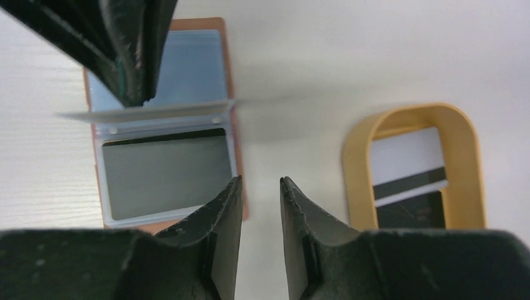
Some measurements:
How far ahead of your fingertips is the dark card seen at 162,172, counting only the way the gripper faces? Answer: Something like 1.1 in.
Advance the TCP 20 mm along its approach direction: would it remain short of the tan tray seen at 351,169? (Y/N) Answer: Y
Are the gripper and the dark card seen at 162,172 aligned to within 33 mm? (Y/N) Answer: N
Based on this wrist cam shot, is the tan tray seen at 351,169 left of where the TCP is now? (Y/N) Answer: N
